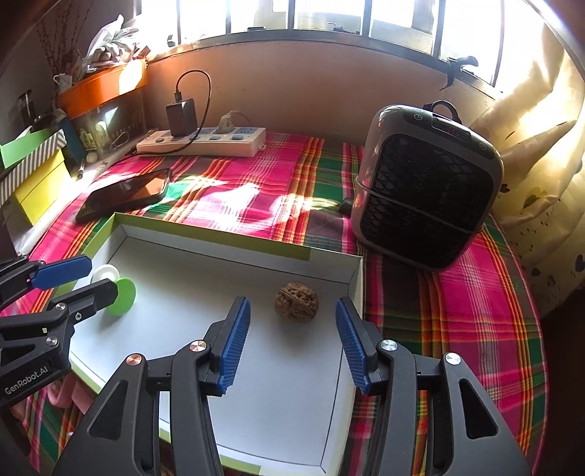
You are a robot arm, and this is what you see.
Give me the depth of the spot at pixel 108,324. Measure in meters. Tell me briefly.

In this image, the depth of the spot at pixel 108,324 is roughly 0.136 meters.

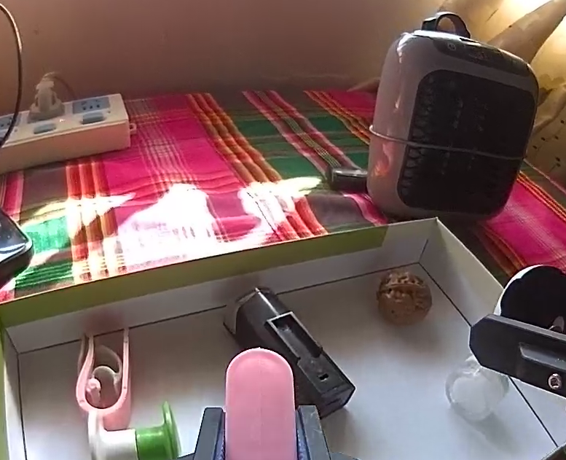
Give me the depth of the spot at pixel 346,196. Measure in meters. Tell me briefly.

In this image, the depth of the spot at pixel 346,196 is roughly 0.329 meters.

